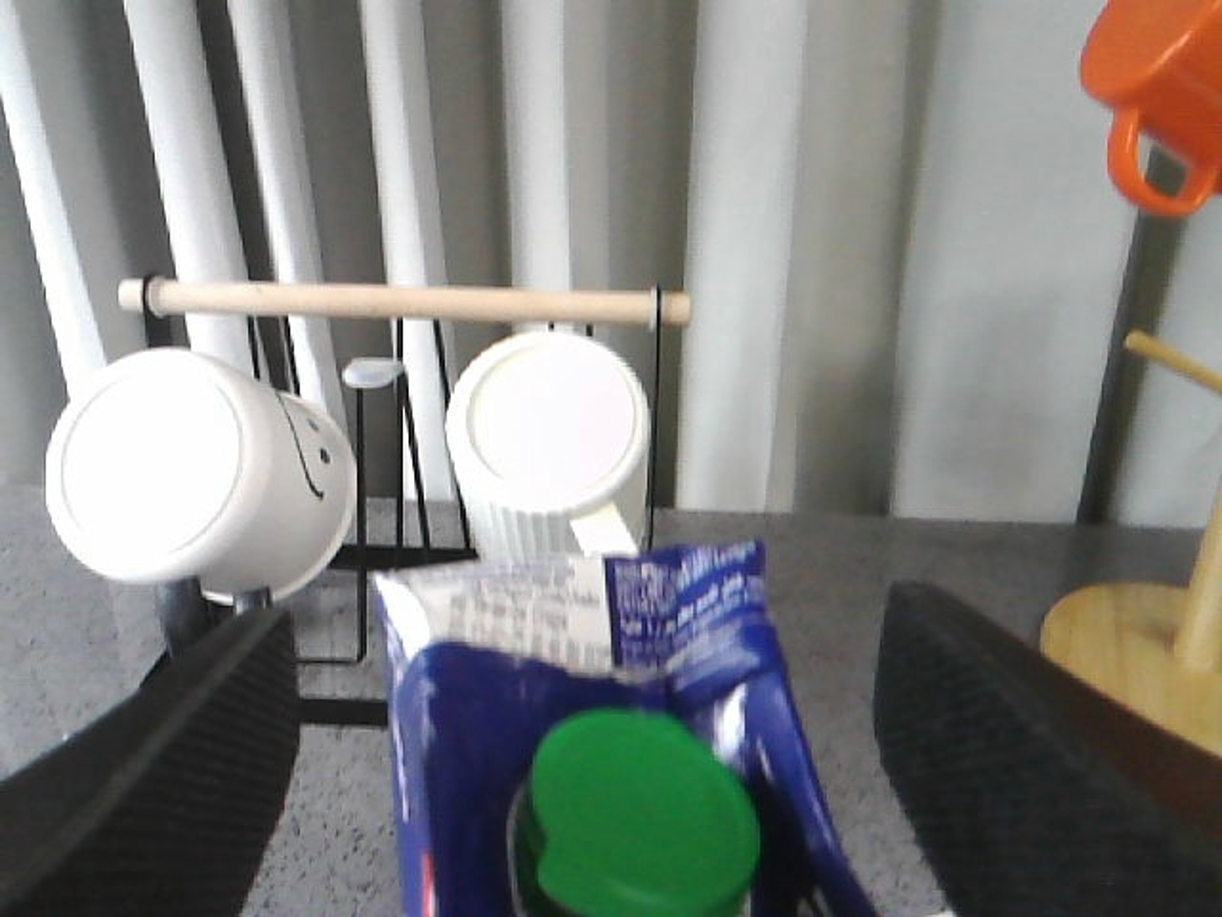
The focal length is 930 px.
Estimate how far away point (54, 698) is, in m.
0.425
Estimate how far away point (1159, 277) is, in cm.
51.8
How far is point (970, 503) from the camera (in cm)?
57.9
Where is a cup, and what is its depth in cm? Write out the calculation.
Location: (188, 469)
Edges: (181, 577), (224, 364)
Size in pixels = √((224 - 181)² + (577 - 364)²) = 217 px
Actual size ≈ 7.7 cm
Depth = focal length · actual size / size in pixels = 930 · 7.7 / 217 = 33.0 cm
